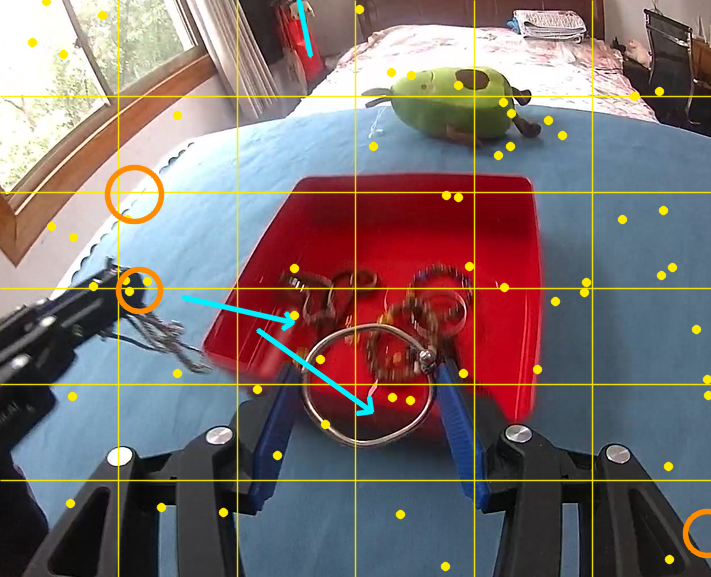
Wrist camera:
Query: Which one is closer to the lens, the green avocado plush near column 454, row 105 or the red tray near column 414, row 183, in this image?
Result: The red tray
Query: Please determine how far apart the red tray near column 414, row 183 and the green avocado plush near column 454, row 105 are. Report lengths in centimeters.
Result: 17.6 centimeters
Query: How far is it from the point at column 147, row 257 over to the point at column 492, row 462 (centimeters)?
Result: 56.7 centimeters
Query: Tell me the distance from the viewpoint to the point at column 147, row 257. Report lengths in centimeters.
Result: 49.3 centimeters
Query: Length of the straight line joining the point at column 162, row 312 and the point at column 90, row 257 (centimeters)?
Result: 35.3 centimeters
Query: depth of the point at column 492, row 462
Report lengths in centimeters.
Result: 7.0 centimeters
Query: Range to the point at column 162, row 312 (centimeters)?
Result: 40.0 centimeters
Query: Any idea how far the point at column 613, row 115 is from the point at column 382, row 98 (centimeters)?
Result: 40.7 centimeters
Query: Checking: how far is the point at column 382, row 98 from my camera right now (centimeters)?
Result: 47.2 centimeters
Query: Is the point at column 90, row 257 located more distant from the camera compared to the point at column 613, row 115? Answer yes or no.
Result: Yes
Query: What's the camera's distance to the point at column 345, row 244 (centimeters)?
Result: 39.0 centimeters
